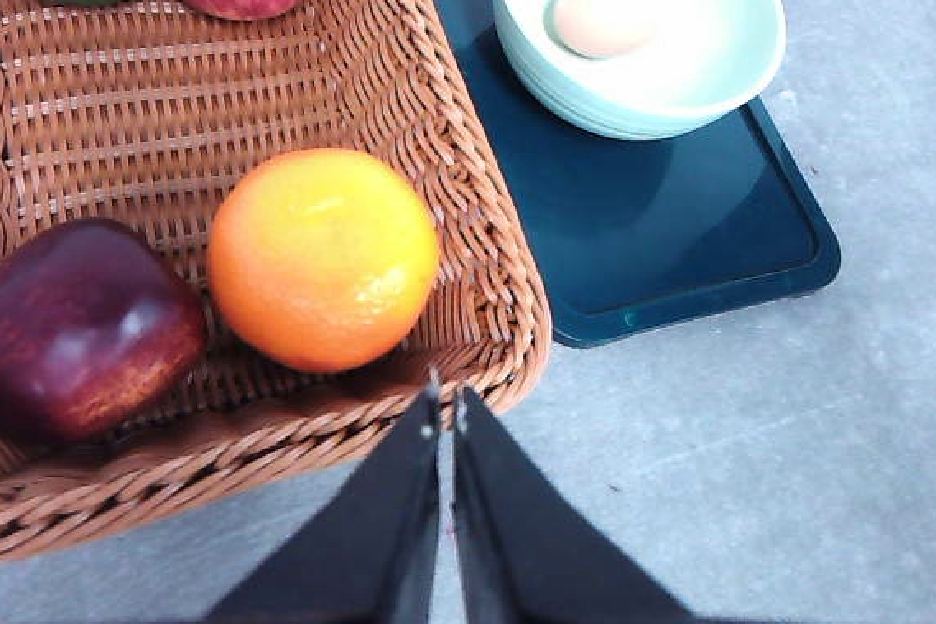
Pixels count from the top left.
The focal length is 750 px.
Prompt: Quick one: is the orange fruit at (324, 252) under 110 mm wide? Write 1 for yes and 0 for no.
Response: 1

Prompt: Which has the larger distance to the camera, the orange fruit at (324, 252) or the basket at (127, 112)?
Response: the basket

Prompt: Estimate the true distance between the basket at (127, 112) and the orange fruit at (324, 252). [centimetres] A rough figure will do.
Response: roughly 13 cm

